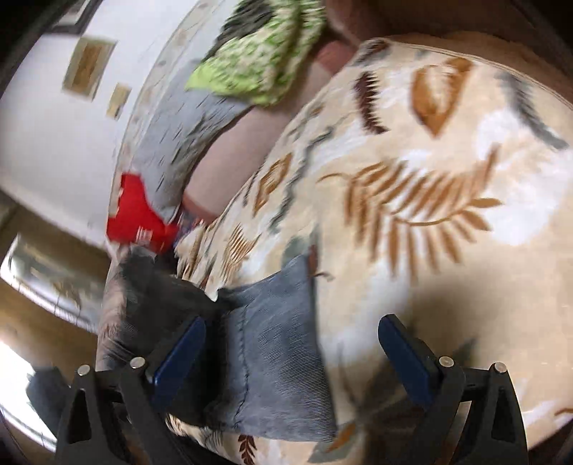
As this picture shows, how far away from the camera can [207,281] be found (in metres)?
0.533

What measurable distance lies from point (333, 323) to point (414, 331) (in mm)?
74

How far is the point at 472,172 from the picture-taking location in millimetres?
122

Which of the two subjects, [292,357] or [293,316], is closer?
[292,357]

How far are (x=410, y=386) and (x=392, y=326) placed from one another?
0.105 ft

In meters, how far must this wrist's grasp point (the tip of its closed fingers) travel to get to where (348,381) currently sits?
0.081

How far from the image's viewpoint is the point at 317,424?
0.139 metres

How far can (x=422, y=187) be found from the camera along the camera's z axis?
0.161 metres

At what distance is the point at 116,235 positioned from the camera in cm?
69.3

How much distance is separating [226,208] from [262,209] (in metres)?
0.306

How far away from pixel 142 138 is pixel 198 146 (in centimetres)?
45.4

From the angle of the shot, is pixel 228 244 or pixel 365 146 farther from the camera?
pixel 228 244

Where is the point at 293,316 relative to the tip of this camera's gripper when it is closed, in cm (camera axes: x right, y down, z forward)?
(0.2, 2.9, 8.7)

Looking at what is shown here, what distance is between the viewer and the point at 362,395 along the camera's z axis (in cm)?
13.2

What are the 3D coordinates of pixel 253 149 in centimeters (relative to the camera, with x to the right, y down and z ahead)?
(-11.2, -30.6, 60.5)

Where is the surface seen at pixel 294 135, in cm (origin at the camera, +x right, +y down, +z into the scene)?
(0.9, -26.8, 46.1)

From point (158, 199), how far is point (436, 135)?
2.871 ft

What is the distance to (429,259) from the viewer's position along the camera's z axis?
0.447 ft

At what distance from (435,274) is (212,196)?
740mm

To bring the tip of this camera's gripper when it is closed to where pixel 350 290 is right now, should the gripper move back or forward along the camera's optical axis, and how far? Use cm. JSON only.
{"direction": "forward", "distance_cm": 5.1}

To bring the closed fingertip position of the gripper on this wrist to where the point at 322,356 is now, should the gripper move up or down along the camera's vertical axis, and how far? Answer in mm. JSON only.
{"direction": "down", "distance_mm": 56}

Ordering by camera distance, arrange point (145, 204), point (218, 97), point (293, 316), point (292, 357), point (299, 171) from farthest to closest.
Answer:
point (145, 204) → point (218, 97) → point (299, 171) → point (293, 316) → point (292, 357)

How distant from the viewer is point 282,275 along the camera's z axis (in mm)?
263

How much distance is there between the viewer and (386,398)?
0.117 meters

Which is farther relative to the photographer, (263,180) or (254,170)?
(254,170)

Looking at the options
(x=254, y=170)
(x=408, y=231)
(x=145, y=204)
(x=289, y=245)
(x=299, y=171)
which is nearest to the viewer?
(x=408, y=231)

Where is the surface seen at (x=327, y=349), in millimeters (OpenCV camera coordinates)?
(32, 85, 176)
